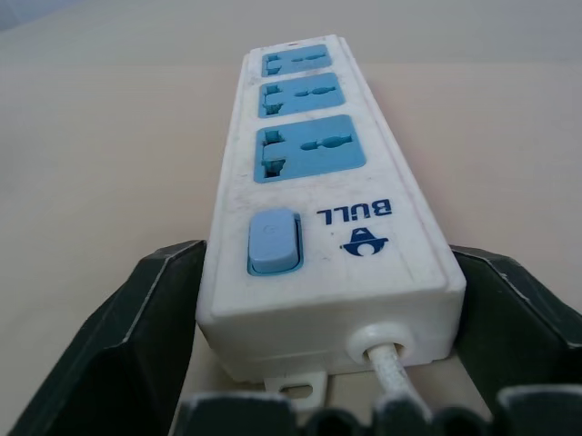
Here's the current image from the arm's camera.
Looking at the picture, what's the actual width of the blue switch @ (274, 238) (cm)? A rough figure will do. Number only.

1

